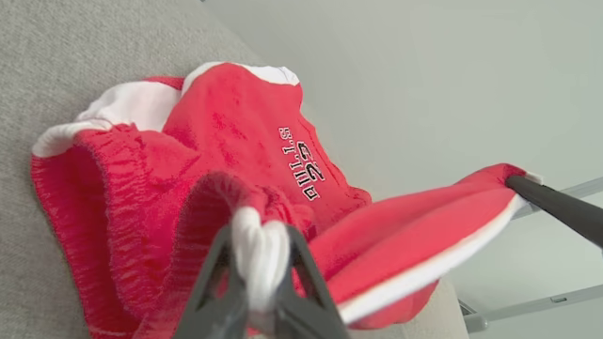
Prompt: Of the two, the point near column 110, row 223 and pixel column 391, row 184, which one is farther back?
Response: Pixel column 391, row 184.

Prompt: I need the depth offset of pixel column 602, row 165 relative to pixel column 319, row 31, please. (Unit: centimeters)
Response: 37.7 centimeters.

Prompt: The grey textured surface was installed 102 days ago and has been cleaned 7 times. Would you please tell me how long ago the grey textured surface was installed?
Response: It was installed 102 days ago.

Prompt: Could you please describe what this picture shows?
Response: A red and white garment lies crumpled while a black gripper holds part of it and another black tool holds a stretched-out section at the right.

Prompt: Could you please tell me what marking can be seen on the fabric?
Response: Dark printed lettering

